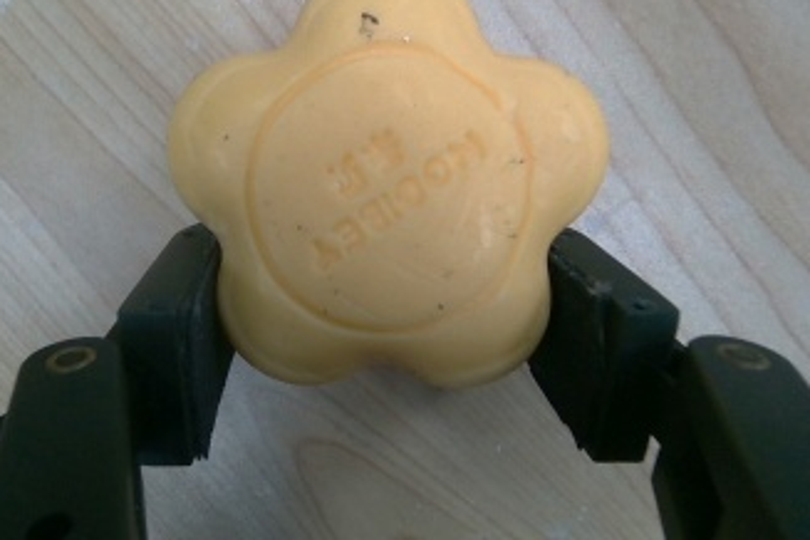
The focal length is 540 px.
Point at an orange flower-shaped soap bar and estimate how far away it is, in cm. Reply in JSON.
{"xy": [390, 152], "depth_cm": 6.7}
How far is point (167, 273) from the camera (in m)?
0.077
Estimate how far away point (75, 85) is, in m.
0.107
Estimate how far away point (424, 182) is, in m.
0.068
